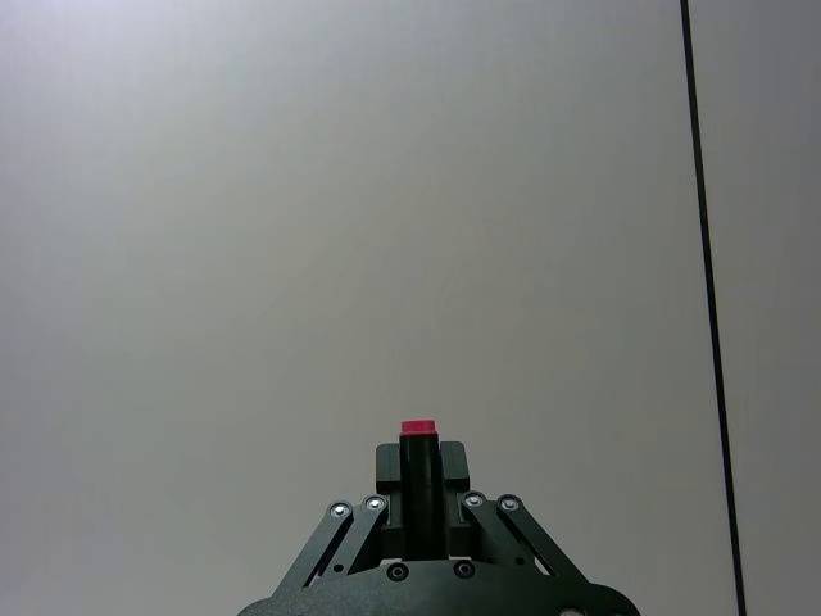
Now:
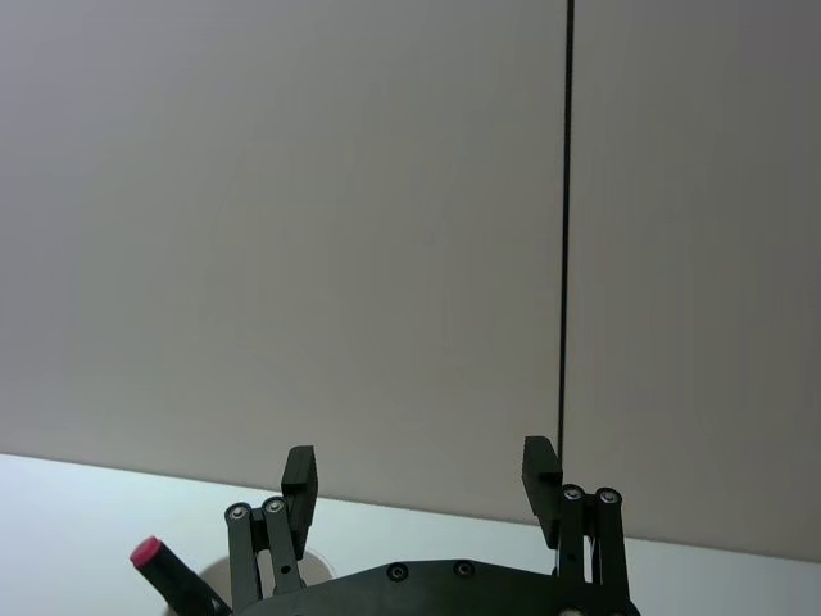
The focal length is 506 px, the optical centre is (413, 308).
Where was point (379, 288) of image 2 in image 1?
[492, 492]
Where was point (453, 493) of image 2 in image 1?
out of view
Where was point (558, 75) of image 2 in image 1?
[688, 279]
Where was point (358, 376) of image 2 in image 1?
hidden
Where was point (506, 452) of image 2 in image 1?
out of view
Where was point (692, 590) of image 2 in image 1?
out of view
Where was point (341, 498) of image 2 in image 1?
out of view
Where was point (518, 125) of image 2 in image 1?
[648, 326]
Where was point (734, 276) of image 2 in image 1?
out of view
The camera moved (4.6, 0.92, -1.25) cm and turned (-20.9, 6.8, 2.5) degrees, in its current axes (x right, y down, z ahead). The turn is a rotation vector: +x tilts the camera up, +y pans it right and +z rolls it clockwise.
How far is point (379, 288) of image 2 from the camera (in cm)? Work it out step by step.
In image 1: (492, 492)
Lens distortion: small
Without the rotation = (492, 492) rotated by (20.9, -6.8, -2.5) degrees = (431, 297)
Shift in x = 431 − 379 = 52 px
Pixels from centre = 431 − 413 = 18 px
Depth = (focal length × move right − pixels from centre × move ahead) ÷ shift = (506 × 4.6 − 18 × (-1.25)) ÷ 52 = (2327.6 − (-22.5)) ÷ 52 = 2350.1 ÷ 52 = 45.2 cm
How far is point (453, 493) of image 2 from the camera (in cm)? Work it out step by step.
In image 1: out of view, so can't triangulate
Depth ≈ 49.3 cm
